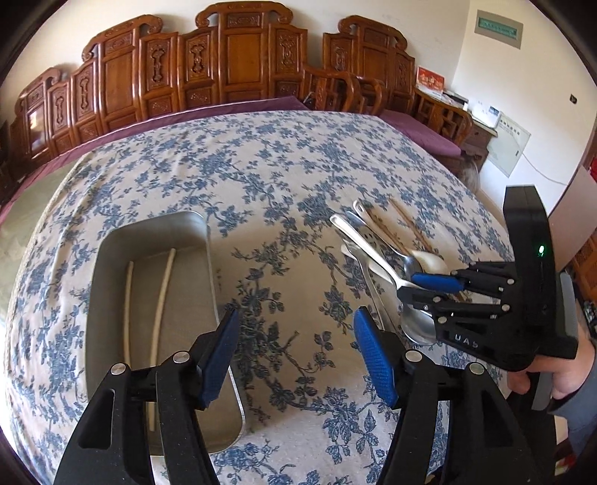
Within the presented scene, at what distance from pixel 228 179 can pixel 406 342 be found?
329mm

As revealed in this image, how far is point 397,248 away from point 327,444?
9.25 inches

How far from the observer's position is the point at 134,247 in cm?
20.8

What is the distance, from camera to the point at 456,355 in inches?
7.49

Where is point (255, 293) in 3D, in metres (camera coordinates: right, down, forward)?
(-0.042, 0.039, 0.221)

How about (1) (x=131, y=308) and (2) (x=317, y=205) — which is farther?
(2) (x=317, y=205)

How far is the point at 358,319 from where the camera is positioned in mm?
114

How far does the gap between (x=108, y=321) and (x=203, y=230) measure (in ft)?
0.44

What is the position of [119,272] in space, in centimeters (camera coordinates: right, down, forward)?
(-19.6, 2.1, 19.5)

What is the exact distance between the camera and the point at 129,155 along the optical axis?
15.30 inches

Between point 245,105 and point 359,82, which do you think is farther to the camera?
point 245,105

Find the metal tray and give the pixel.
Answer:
(148, 231)

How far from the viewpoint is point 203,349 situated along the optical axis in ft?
0.26

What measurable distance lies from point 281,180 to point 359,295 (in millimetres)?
216

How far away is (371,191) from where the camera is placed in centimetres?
35.3

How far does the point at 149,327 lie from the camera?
0.18 metres

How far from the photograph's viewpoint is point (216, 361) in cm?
7.9

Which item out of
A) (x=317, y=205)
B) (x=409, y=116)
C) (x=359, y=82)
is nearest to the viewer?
(x=317, y=205)
